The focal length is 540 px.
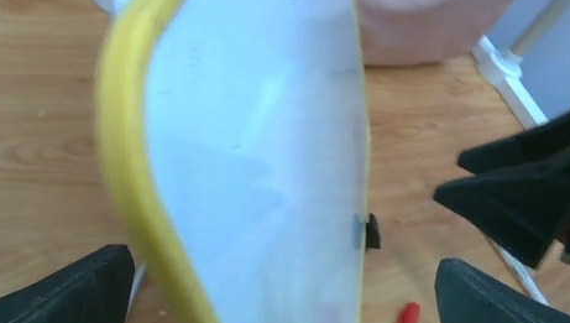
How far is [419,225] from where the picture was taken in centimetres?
48.8

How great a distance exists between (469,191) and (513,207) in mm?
28

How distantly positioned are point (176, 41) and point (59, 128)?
0.322 m

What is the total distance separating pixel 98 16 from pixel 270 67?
1.234ft

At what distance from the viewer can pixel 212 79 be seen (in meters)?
0.114

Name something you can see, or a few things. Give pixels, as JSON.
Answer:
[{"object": "whiteboard", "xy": [259, 181]}]

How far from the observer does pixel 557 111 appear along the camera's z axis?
0.840m

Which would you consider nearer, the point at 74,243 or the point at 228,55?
the point at 228,55

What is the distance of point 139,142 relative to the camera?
0.083 m

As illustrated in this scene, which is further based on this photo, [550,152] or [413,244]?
[413,244]

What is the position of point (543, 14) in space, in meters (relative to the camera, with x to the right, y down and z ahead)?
(0.339, -0.192, 0.710)

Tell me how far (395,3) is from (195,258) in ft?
1.536

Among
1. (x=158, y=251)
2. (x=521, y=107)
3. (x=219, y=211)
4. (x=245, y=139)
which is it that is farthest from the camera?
(x=521, y=107)

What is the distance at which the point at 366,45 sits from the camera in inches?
22.21

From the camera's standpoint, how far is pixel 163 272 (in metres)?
0.093

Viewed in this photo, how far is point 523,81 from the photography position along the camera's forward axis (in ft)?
2.886

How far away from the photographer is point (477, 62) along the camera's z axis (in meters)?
0.786

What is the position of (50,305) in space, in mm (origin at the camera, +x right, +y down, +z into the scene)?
(-44, 27, 99)
